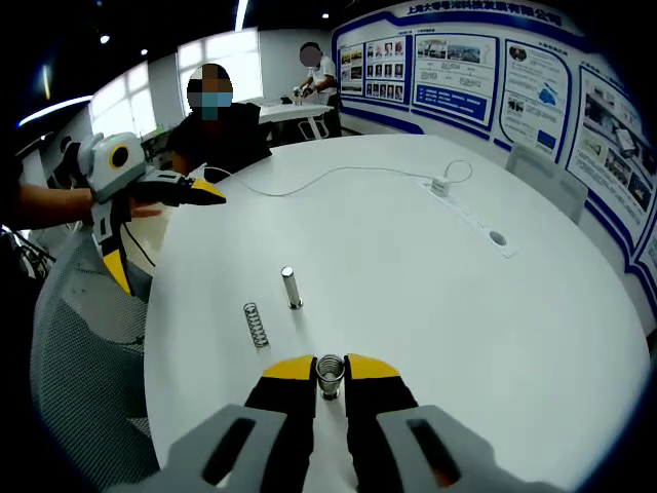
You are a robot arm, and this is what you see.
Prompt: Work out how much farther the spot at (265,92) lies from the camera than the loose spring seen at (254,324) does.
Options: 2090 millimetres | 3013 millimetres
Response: 3013 millimetres

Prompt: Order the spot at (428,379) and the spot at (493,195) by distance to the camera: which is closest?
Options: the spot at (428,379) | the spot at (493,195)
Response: the spot at (428,379)

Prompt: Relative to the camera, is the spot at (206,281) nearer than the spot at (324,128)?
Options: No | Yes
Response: Yes

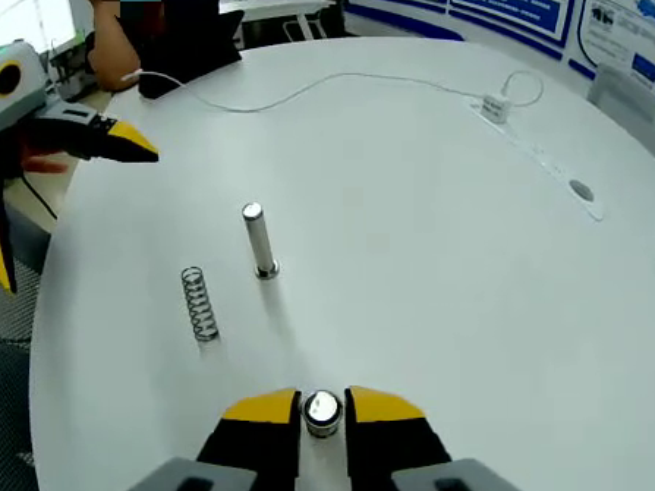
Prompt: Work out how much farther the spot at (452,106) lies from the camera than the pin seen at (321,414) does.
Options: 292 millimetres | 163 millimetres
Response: 292 millimetres

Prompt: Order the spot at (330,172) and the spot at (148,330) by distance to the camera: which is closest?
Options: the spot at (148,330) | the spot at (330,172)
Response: the spot at (148,330)

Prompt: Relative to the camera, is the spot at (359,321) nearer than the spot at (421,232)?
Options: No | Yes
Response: Yes

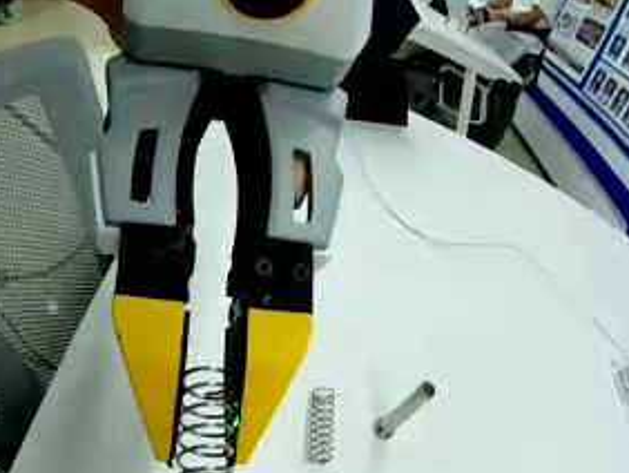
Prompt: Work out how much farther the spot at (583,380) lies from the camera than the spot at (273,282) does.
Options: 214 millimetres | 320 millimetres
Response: 320 millimetres

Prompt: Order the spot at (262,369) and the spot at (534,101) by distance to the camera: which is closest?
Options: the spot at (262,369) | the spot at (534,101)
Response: the spot at (262,369)

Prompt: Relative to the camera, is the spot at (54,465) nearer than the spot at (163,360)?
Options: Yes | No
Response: No

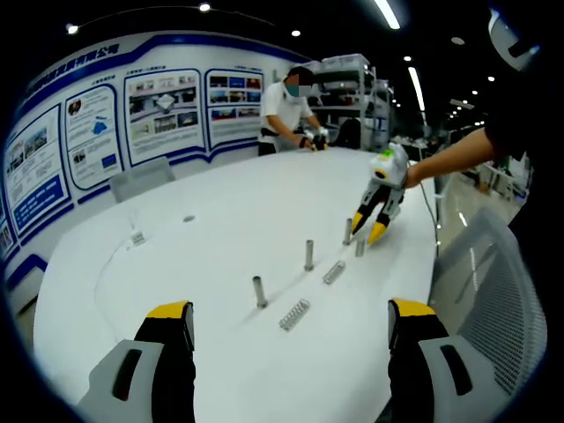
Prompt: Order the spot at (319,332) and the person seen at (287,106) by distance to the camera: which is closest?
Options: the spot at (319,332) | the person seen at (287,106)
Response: the spot at (319,332)

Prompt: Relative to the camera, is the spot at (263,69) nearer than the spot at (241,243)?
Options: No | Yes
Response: No

